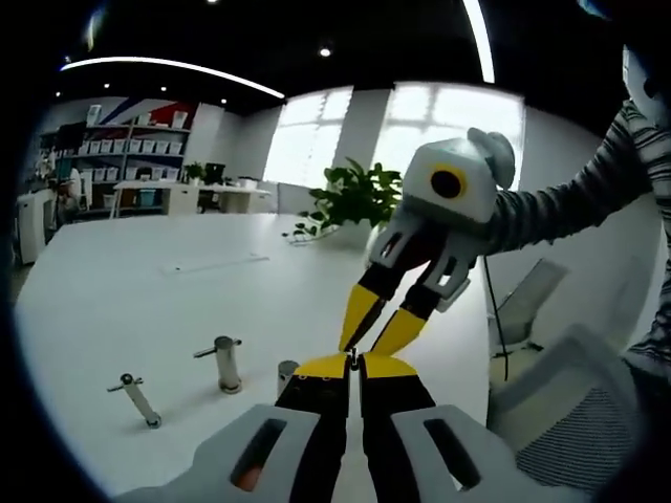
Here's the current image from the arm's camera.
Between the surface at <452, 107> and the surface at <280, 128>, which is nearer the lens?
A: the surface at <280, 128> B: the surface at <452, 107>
B
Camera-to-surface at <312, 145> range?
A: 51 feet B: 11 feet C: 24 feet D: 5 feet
B
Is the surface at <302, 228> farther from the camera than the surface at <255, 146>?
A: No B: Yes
A
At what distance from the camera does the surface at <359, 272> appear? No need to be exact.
2 feet.
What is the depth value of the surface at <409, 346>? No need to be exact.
1 foot.
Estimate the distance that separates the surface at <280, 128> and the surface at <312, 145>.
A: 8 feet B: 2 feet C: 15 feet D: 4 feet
D
